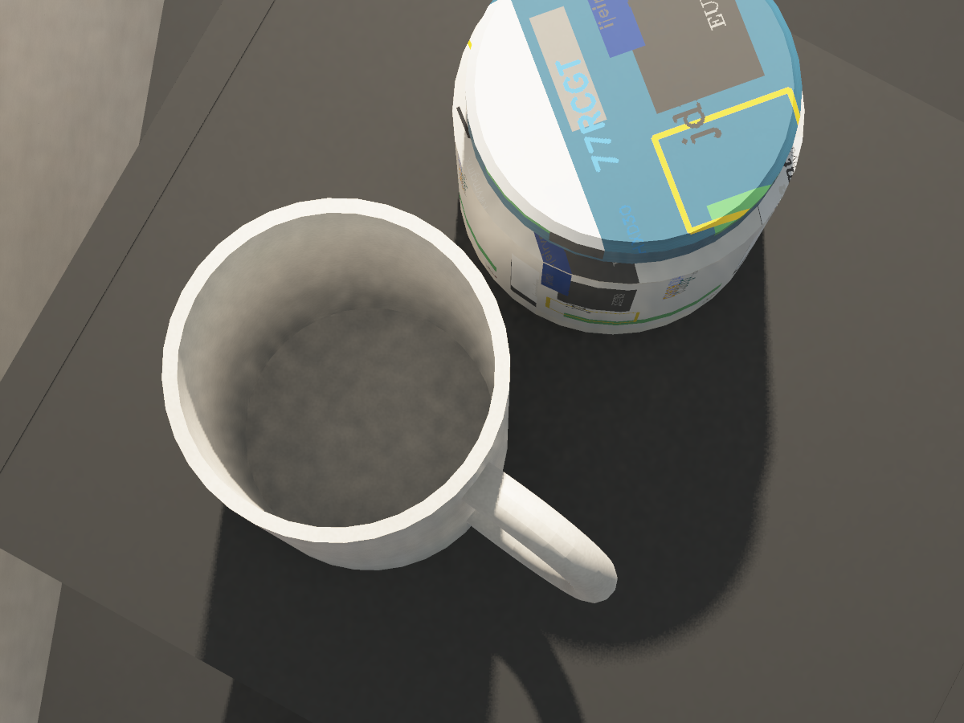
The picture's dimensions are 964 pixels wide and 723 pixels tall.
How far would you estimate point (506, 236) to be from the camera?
453 millimetres

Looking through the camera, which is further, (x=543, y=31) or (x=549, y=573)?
(x=549, y=573)

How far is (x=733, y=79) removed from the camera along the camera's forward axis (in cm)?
43.5

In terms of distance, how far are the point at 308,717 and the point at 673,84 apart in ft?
0.606

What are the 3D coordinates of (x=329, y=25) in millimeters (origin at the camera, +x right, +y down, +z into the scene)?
(-40, -88, 536)

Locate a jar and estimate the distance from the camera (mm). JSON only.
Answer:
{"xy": [623, 151], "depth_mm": 433}

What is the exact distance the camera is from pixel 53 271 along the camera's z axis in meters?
1.075

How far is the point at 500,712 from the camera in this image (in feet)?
1.672

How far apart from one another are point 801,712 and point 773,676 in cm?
1.1

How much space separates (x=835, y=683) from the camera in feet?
1.673

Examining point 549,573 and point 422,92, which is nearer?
point 549,573

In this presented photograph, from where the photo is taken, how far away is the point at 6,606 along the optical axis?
107.6 cm

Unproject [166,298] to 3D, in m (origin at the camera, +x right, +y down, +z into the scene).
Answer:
(-0.081, -0.016, 0.526)

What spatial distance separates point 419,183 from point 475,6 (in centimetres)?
4.9

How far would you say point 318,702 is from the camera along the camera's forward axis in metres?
0.510

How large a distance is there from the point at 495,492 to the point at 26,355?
16.1cm

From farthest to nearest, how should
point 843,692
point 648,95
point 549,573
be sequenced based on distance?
point 843,692 → point 549,573 → point 648,95

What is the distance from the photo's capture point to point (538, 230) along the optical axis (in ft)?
1.443
